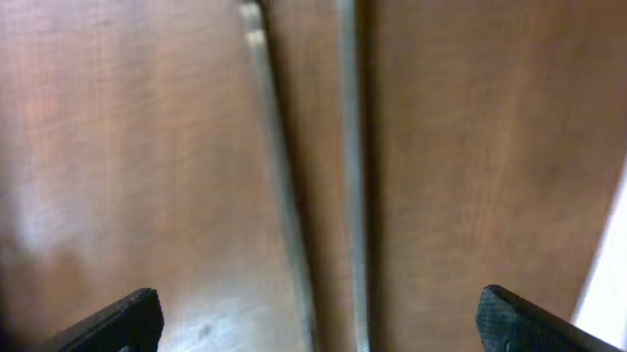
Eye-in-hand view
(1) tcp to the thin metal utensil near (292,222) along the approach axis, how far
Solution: 4.5 cm or so.
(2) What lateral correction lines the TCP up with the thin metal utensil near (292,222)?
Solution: 1.1 cm left, roughly.
